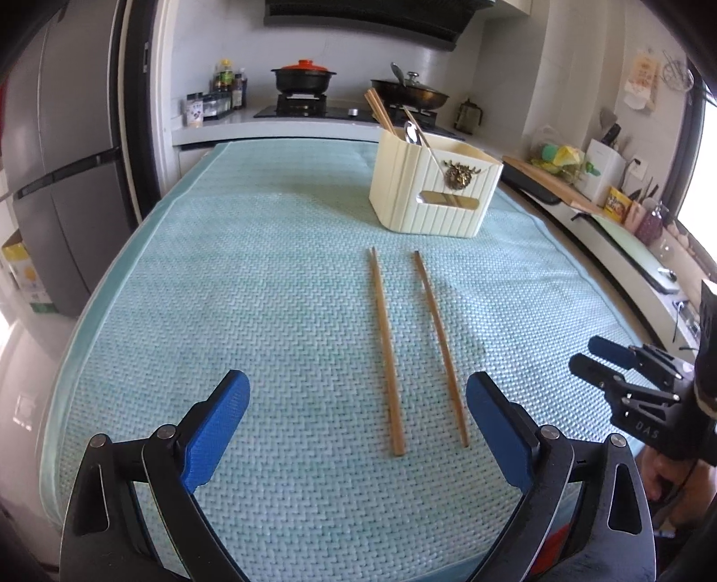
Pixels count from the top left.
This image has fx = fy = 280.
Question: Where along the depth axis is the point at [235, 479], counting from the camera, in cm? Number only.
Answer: 13.2

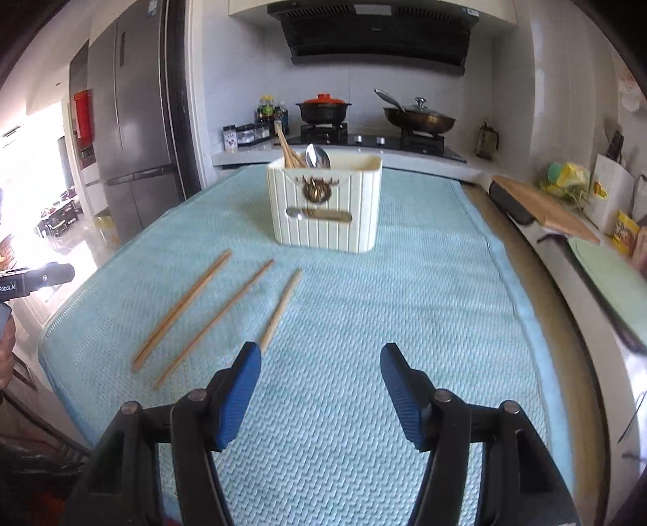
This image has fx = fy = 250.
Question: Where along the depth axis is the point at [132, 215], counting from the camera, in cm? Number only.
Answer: 116.2

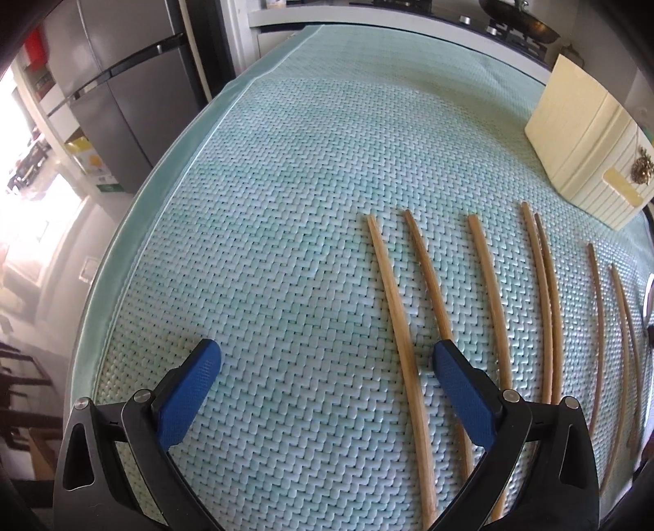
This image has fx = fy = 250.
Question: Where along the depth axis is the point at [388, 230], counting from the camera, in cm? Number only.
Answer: 13.7

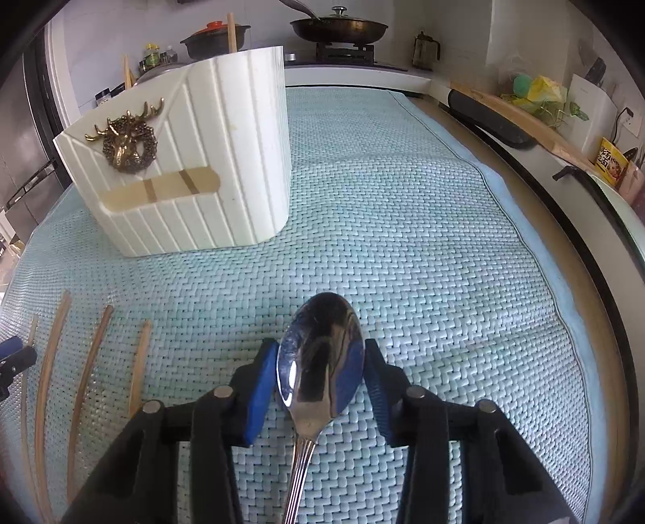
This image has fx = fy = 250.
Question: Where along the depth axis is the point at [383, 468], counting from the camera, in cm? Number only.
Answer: 9.0

